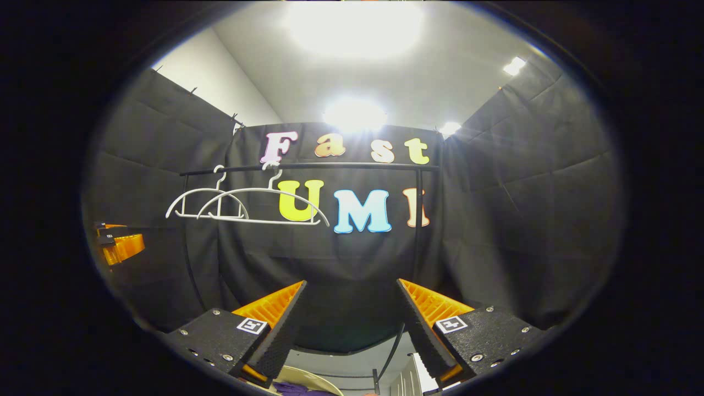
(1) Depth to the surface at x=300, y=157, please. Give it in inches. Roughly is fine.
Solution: 48
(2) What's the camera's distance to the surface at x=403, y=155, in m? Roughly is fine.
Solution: 1.25
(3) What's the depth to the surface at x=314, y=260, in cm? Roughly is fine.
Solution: 96
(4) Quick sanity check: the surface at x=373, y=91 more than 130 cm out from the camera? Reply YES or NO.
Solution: YES
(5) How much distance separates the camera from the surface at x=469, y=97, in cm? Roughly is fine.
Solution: 174
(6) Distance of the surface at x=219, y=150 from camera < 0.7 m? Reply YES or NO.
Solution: NO
